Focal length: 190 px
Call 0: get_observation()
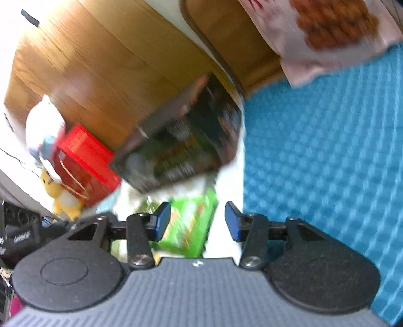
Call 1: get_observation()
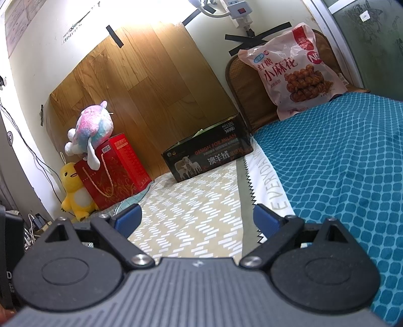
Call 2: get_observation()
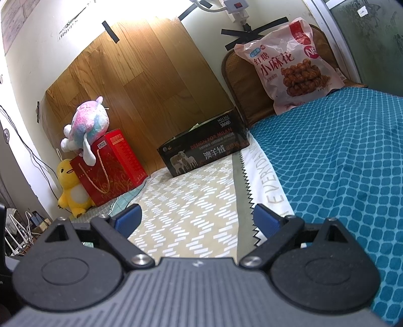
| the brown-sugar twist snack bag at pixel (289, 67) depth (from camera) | 14.1 inches |
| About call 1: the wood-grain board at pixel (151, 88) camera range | 20.0 inches |
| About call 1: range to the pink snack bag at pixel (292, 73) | 14.3 inches |
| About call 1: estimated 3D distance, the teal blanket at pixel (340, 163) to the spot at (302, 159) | 2.6 inches |
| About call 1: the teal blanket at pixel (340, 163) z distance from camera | 6.4 inches |
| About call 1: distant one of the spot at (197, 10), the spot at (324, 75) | The spot at (197, 10) |
